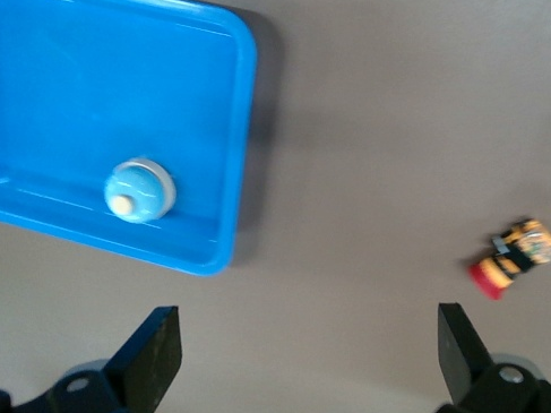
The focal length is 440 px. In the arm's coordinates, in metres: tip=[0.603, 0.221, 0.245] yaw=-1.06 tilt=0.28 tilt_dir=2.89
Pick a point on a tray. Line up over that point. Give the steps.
Tray: pixel (240, 108)
Going straight down, the gripper lands at: (375, 135)
Offset right in the picture: about -0.112 m
Offset up in the picture: about 0.029 m
Picture right, in the arm's axes = (cos(yaw), sin(yaw)) = (cos(-1.06), sin(-1.06)) = (0.489, -0.872)
Picture up, in the arm's axes = (-sin(yaw), cos(yaw)) = (0.872, 0.489)
Move = offset right * picture right + offset up * picture up = -0.112 * (0.489, -0.872) + 0.029 * (0.872, 0.489) = (-0.029, 0.112) m
Target = tip + move = (0.603, 0.221) + (-0.029, 0.112) = (0.574, 0.333) m
Length of the move = sqrt((-0.029)^2 + 0.112^2) = 0.116 m
Lined up before the move (within 0.02 m)? 0.116 >= 0.02, so no
